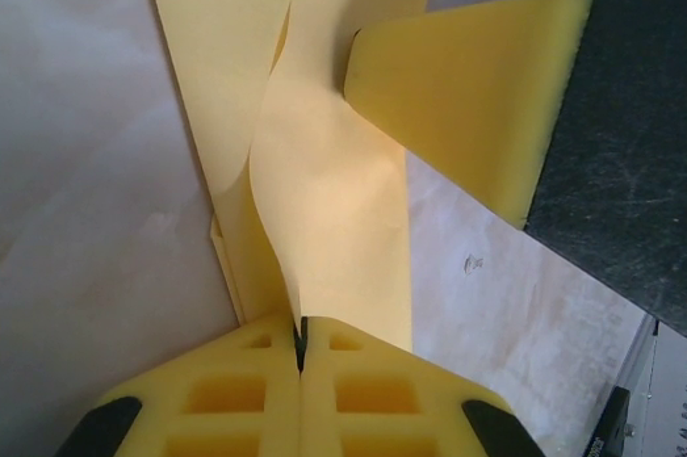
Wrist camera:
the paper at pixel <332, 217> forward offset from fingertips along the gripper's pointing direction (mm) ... 16
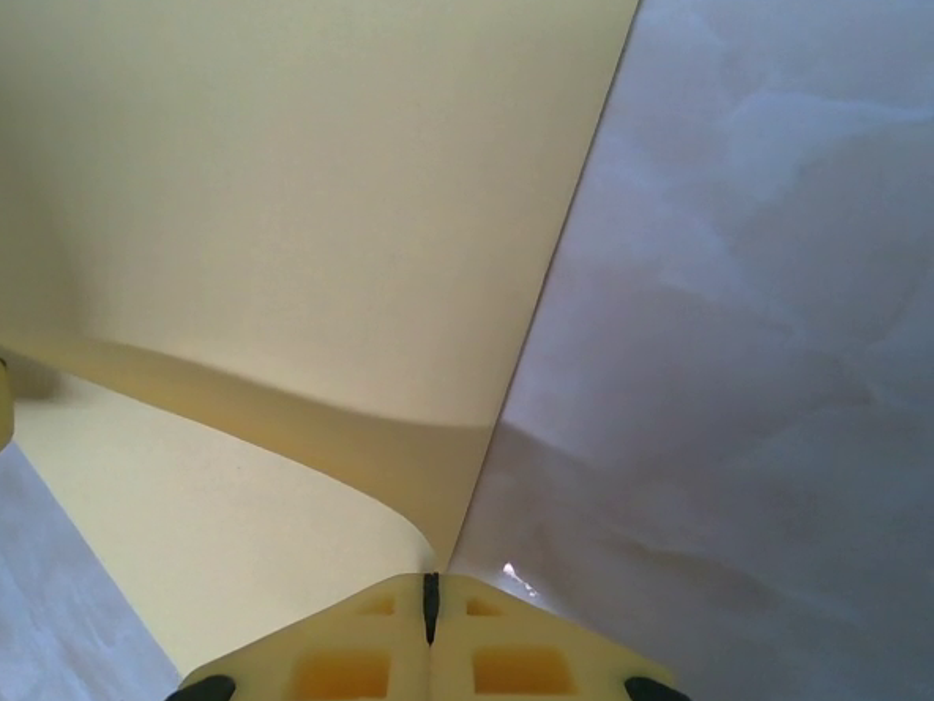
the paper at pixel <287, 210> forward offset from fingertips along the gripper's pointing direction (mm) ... 54
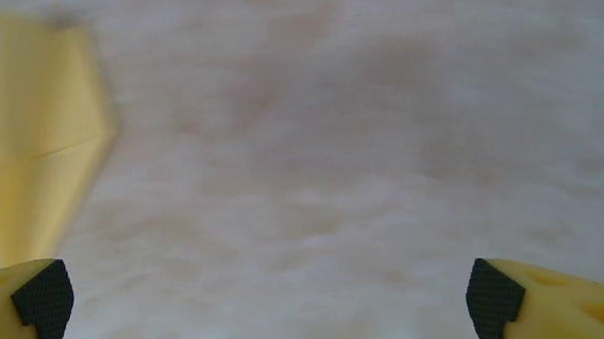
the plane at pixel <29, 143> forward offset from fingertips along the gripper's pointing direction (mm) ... 190
